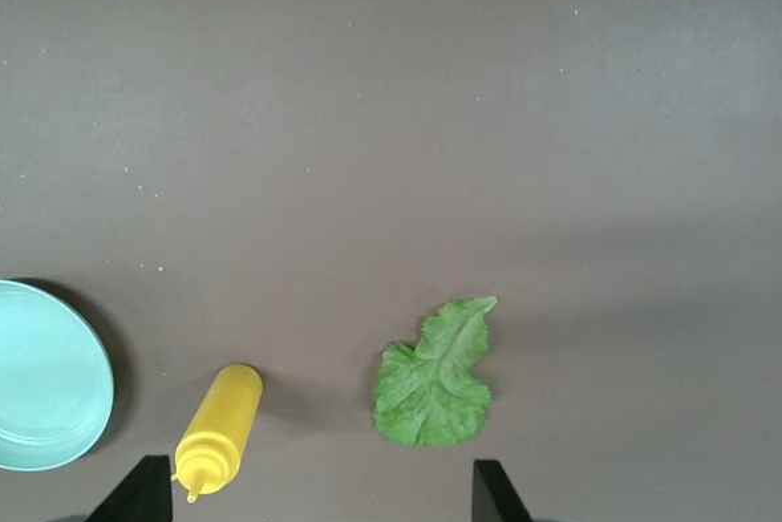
How far should the hand move laterally to line up with the lettuce leaf @ 432,401? Right 8.4 cm
Does the smooth yellow squeeze bottle @ 207,457 sit on the left-hand side of the gripper in this picture? Yes
Tool tip moves 10 cm along its heading. Still short of the lettuce leaf @ 432,401 afterwards? Yes
